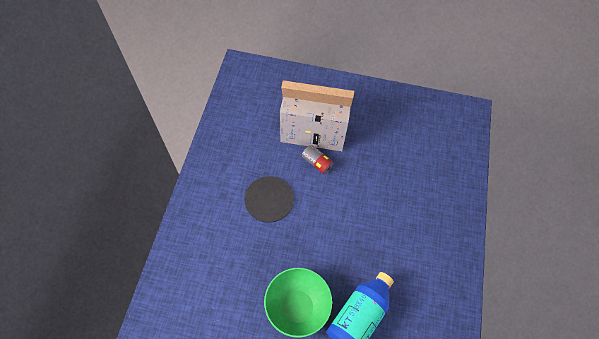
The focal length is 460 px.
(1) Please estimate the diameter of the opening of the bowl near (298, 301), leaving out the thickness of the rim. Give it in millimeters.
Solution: 113 millimetres
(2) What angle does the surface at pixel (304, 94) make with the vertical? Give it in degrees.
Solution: 14°
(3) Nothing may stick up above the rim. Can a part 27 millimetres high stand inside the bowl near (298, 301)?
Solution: yes
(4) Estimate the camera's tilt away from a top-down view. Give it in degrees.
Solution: 27°
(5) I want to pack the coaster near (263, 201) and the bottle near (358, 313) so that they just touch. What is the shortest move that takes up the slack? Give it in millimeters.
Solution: 199 millimetres
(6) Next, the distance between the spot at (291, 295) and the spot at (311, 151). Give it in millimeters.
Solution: 292 millimetres
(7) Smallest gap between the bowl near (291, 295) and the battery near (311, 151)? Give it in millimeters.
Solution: 214 millimetres
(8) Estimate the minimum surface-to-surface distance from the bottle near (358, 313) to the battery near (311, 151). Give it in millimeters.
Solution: 231 millimetres
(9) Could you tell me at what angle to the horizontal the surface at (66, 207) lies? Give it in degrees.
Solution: 90°
